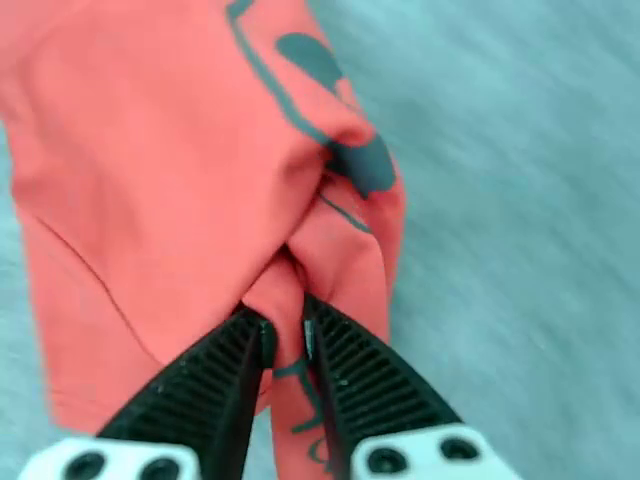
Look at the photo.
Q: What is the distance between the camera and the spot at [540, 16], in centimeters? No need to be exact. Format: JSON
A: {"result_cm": 16}
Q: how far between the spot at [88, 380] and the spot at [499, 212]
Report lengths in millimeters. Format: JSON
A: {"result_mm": 179}
